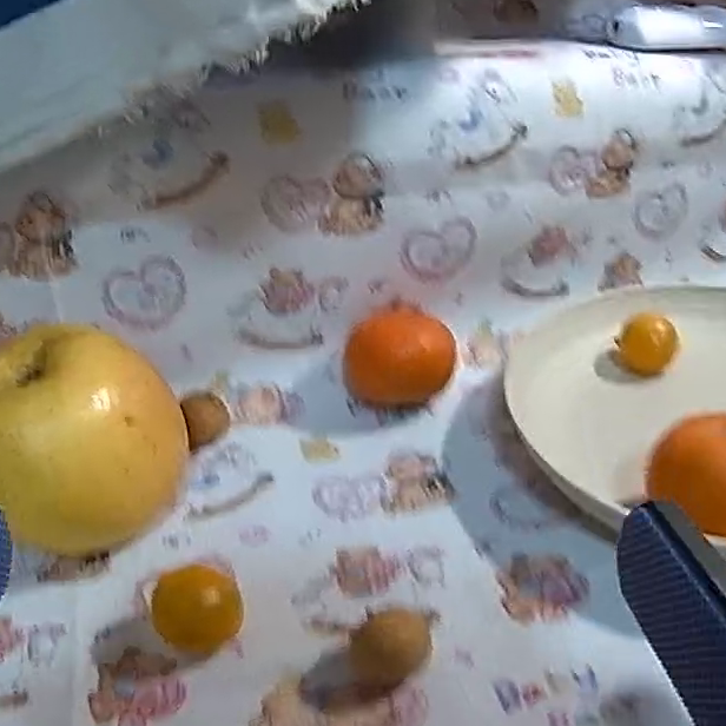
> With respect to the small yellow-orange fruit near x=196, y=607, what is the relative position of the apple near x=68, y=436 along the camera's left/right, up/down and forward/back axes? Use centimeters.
left 4.3cm; up 4.7cm; forward 2.2cm
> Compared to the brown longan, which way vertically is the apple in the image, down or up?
up
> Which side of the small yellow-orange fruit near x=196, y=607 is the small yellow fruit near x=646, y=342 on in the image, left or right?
right
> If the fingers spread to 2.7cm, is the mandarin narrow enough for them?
no
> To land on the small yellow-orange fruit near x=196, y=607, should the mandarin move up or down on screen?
down
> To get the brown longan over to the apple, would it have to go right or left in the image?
left
